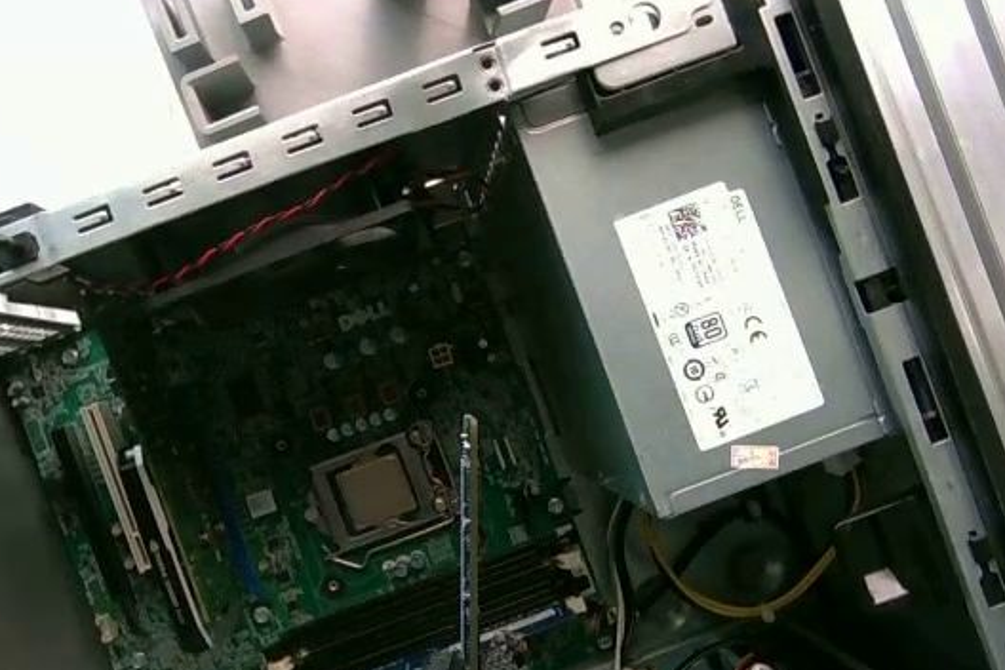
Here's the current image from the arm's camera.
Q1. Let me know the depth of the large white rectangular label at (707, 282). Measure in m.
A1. 0.237 m, roughly.

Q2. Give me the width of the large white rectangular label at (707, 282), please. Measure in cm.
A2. It measures about 4.1 cm.

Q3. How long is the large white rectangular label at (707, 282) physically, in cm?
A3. close to 7.8 cm

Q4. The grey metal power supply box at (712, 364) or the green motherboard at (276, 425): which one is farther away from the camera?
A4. That would be the green motherboard.

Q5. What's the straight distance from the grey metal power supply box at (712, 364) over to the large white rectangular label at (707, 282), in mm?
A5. Straight line: 26 mm.

